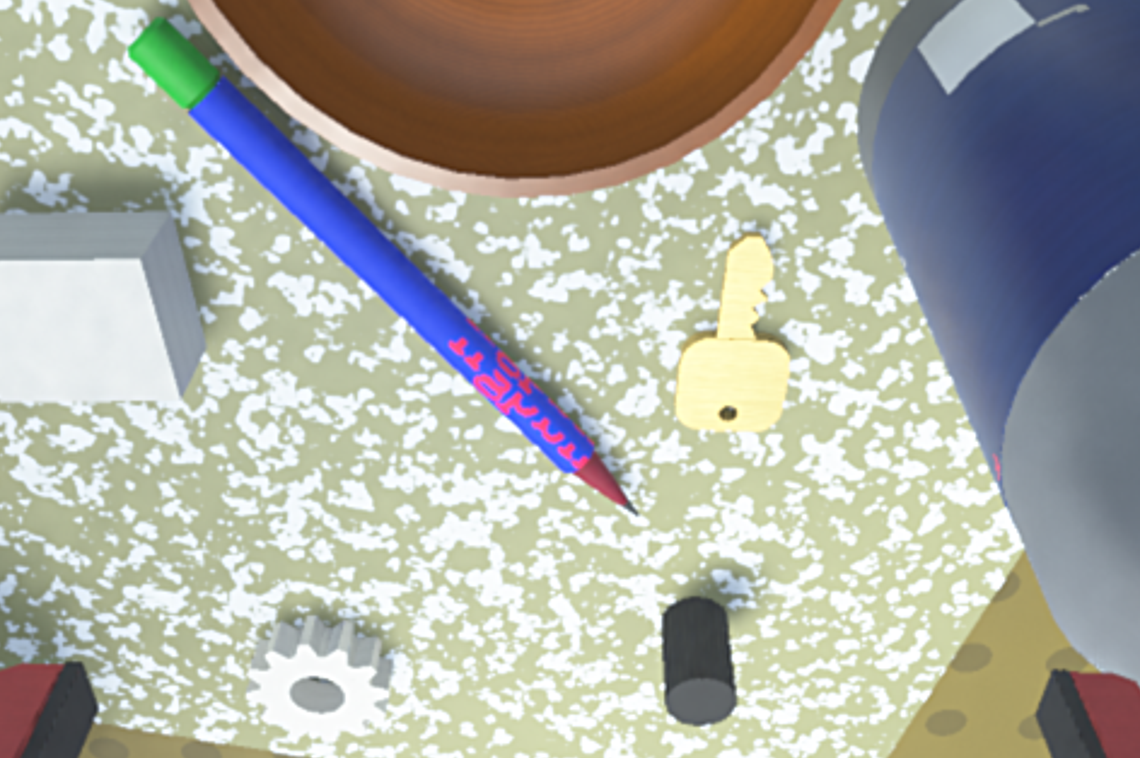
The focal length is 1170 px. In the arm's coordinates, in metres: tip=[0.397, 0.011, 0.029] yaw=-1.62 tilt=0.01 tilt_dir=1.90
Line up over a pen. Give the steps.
Pen: pixel (365, 249)
Where the gripper would land: (584, 185)
Gap right in the image ≈ -0.038 m
Gap up in the image ≈ -0.022 m
Image right, in the arm's axes = (cos(yaw), sin(yaw)) = (cos(-1.62), sin(-1.62)) = (-0.049, -0.999)
Image up, in the arm's axes = (-sin(yaw), cos(yaw)) = (0.999, -0.049)
Move = gap right · image right + gap up · image up = -0.038 · (-0.049, -0.999) + (-0.022) · (0.999, -0.049) = (-0.020, 0.039) m
Target = tip + move = (0.397, 0.011) + (-0.020, 0.039) = (0.377, 0.050) m
Length of the move = √((-0.020)² + 0.039²) = 0.044 m
Lined up before the move (within 0.02 m)? 0.044 ≥ 0.02, so no
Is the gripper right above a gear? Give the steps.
Gear: pixel (317, 698)
Where the gripper would land: (584, 185)
Gap right in the image ≈ -0.062 m
Gap up in the image ≈ -0.143 m
Image right, in the arm's axes = (cos(yaw), sin(yaw)) = (cos(-1.62), sin(-1.62)) = (-0.049, -0.999)
Image up, in the arm's axes = (-sin(yaw), cos(yaw)) = (0.999, -0.049)
Move = gap right · image right + gap up · image up = -0.062 · (-0.049, -0.999) + (-0.143) · (0.999, -0.049) = (-0.140, 0.069) m
Target = tip + move = (0.397, 0.011) + (-0.140, 0.069) = (0.257, 0.080) m
Length of the move = √((-0.140)² + 0.069²) = 0.156 m
Lined up (within 0.02 m)? 0.156 ≥ 0.02, so no
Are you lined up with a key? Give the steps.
Key: pixel (735, 353)
Where the gripper would land: (584, 185)
Gap right in the image ≈ 0.029 m
Gap up in the image ≈ -0.045 m
Image right, in the arm's axes = (cos(yaw), sin(yaw)) = (cos(-1.62), sin(-1.62)) = (-0.049, -0.999)
Image up, in the arm's axes = (-sin(yaw), cos(yaw)) = (0.999, -0.049)
Move = gap right · image right + gap up · image up = 0.029 · (-0.049, -0.999) + (-0.045) · (0.999, -0.049) = (-0.046, -0.027) m
Target = tip + move = (0.397, 0.011) + (-0.046, -0.027) = (0.351, -0.016) m
Length of the move = √((-0.046)² + (-0.027)²) = 0.053 m
Lined up (within 0.02 m)? 0.053 ≥ 0.02, so no
